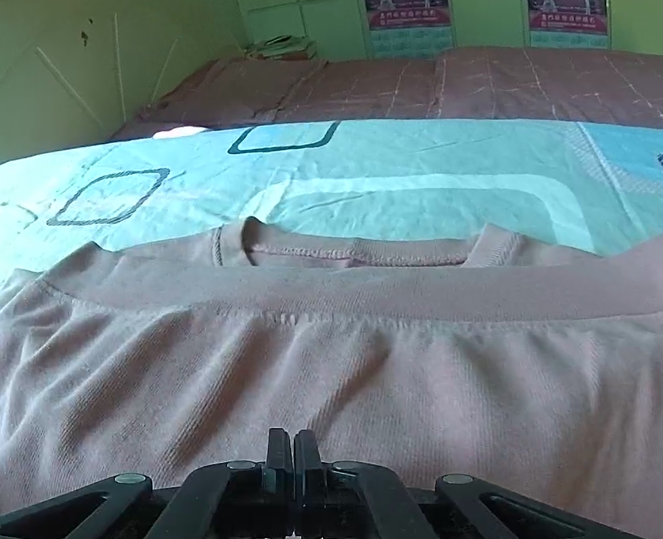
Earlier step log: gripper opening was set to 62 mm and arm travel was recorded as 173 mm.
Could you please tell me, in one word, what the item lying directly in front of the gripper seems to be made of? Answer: Fabric
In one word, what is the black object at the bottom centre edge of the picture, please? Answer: Gripper
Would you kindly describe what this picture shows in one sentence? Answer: A black gripper is held over a pinkish garment laid out on a light blue patterned cloth, with a reddish-brown cover and green walls with two posters behind it.
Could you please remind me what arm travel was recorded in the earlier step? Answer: The recorded arm travel was 173 mm.
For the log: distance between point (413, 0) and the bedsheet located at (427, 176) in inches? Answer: 81.4
